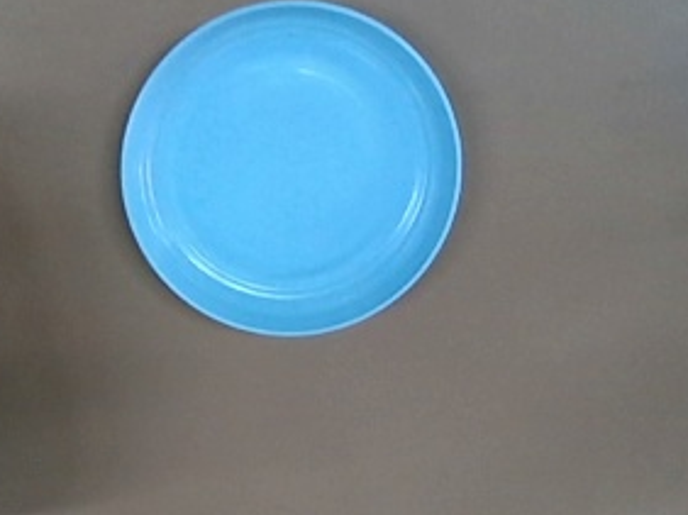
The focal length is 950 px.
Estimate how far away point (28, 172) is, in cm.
57.7
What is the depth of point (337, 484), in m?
0.623
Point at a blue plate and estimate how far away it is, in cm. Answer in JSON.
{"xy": [291, 150], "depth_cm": 56.5}
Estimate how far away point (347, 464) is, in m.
0.620
